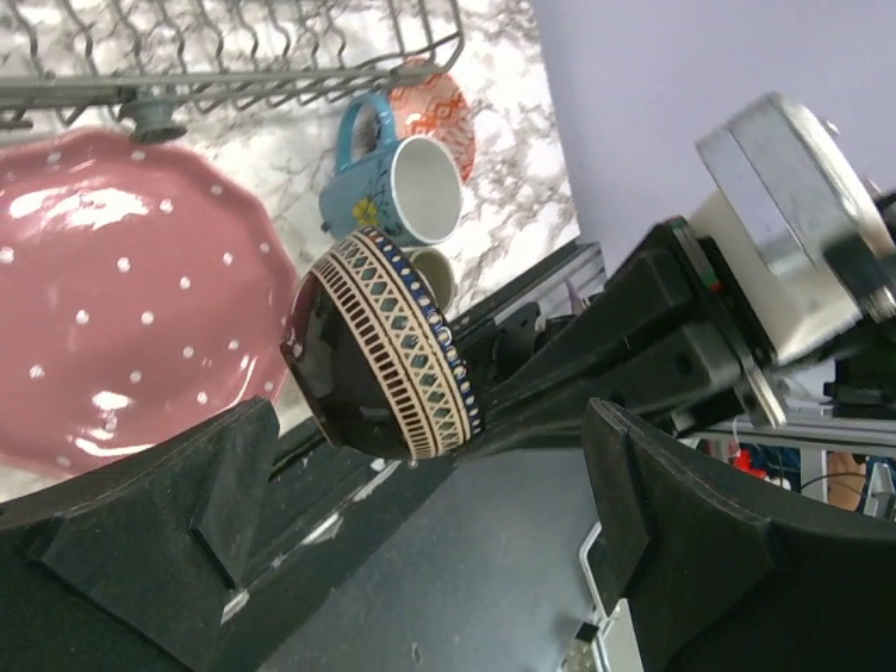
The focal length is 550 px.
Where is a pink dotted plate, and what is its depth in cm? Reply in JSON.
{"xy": [147, 273], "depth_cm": 31.6}
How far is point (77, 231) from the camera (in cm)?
28.8
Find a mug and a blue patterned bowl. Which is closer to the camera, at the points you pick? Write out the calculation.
Mug: pixel (396, 202), depth: about 39.3 cm
Blue patterned bowl: pixel (378, 367), depth: about 20.6 cm
Depths: 20.6 < 39.3
Answer: blue patterned bowl
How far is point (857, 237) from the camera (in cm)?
12.7
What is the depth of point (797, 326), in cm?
16.6
